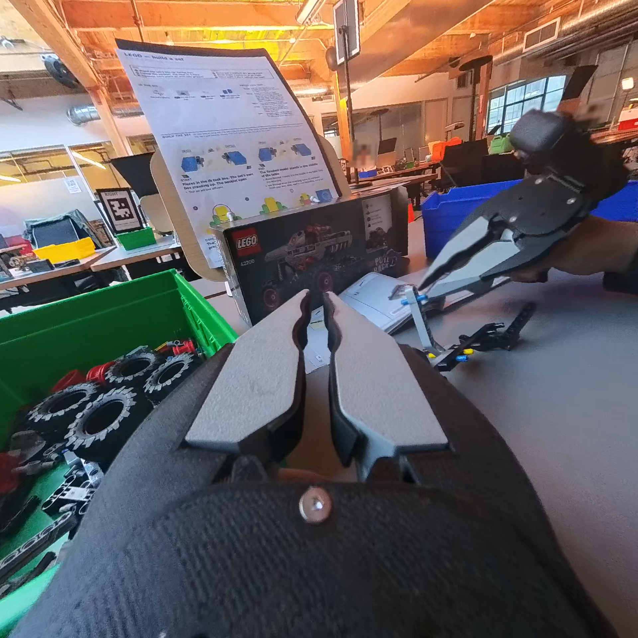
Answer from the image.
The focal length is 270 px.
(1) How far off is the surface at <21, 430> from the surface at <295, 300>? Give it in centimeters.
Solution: I get 33.5 centimeters.
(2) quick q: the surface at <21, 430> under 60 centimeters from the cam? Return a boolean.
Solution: true
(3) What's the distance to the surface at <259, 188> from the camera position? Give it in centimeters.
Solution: Maybe 47.3 centimeters.
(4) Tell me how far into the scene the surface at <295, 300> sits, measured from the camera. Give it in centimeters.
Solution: The depth is 12.0 centimeters.
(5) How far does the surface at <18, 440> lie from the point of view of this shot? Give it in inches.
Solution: About 9.3 inches.
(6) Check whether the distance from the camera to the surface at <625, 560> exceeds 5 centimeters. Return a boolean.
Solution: true
